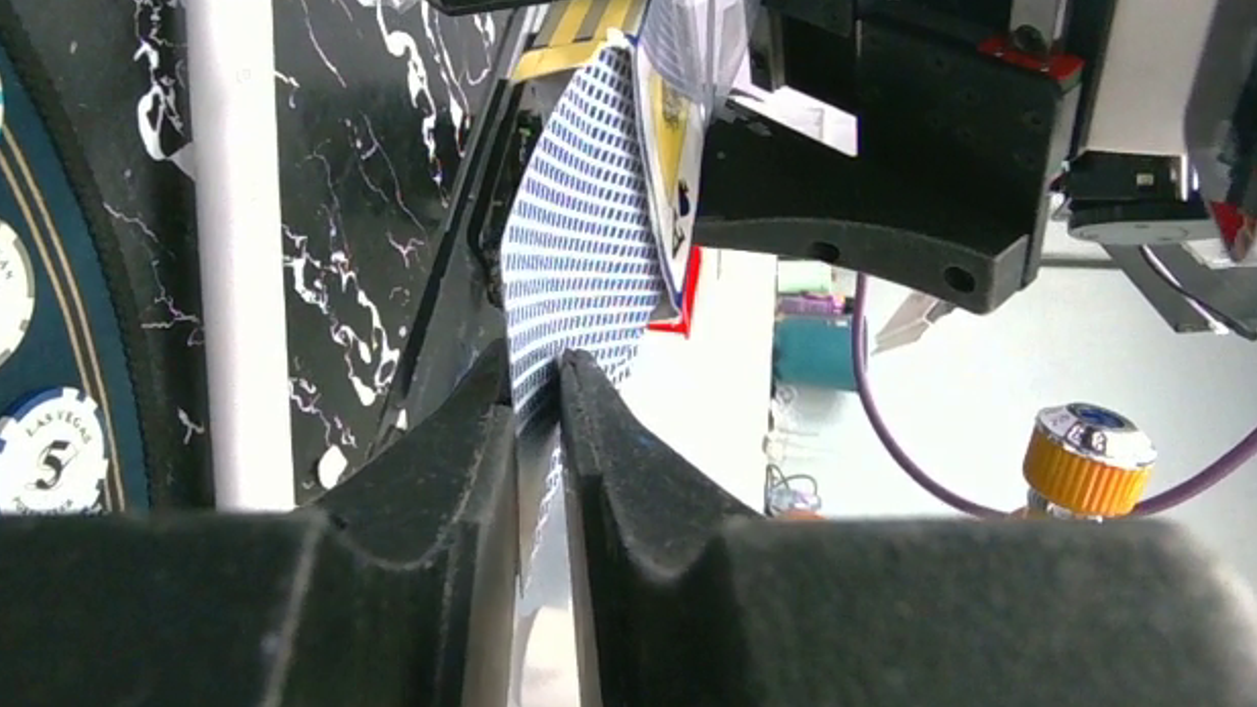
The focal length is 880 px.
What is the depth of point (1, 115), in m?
0.205
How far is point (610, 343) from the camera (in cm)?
16.5
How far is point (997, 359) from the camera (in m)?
3.033
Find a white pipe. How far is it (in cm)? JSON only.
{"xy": [253, 155], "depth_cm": 27.5}
